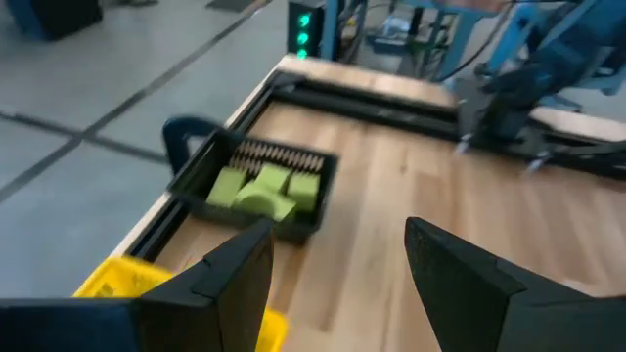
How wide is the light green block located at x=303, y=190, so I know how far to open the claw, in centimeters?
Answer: ~3.1 cm
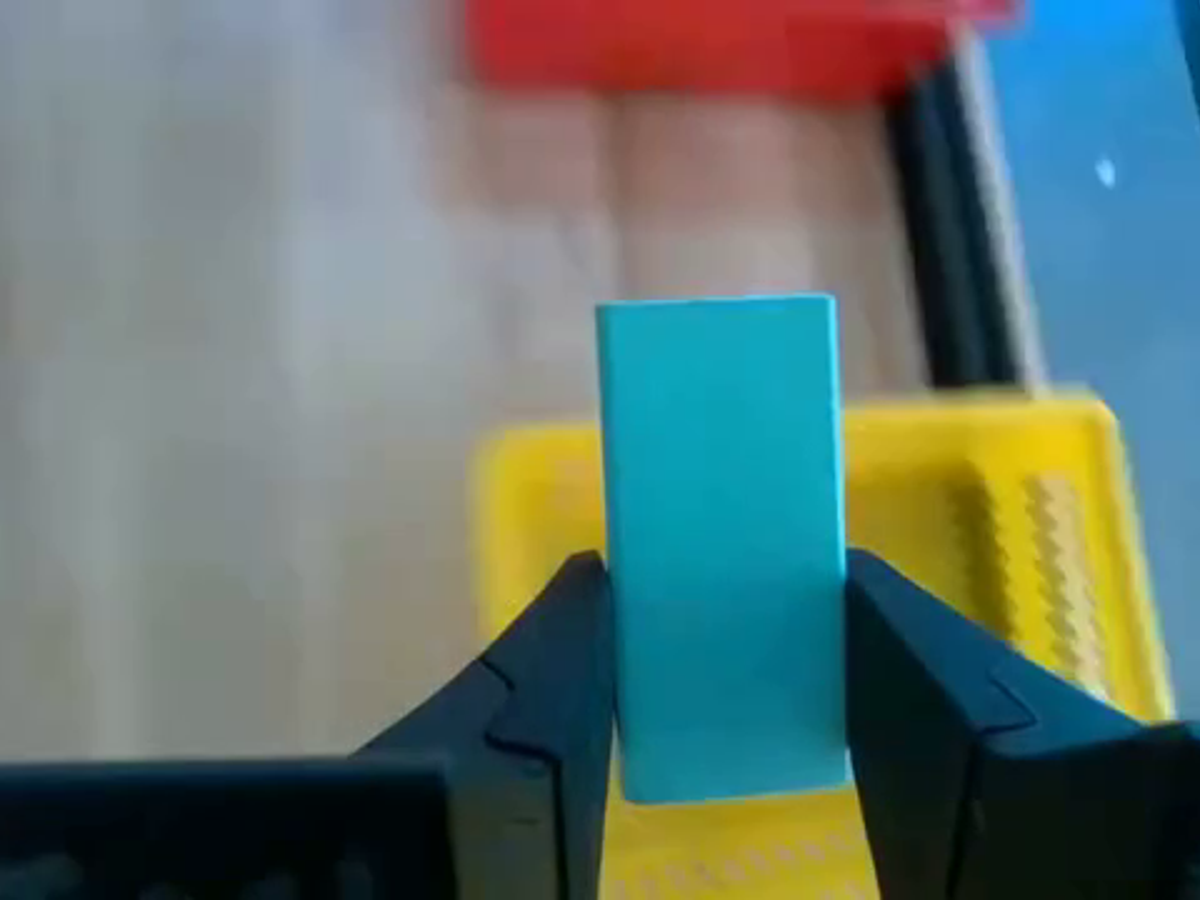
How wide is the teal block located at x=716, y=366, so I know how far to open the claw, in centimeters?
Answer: ~2.6 cm
